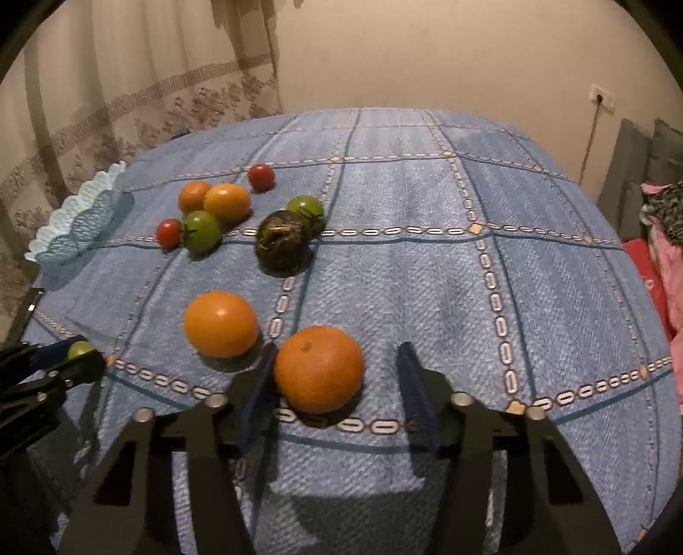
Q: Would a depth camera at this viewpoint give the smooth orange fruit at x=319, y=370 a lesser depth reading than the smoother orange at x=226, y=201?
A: yes
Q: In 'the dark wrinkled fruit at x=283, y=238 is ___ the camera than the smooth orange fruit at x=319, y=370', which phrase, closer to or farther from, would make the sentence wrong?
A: closer to
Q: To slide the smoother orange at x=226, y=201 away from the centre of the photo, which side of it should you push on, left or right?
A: right
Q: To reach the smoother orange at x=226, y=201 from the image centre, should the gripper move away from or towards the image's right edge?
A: away from
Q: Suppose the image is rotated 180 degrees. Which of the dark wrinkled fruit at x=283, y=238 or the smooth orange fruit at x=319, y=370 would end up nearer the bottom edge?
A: the dark wrinkled fruit
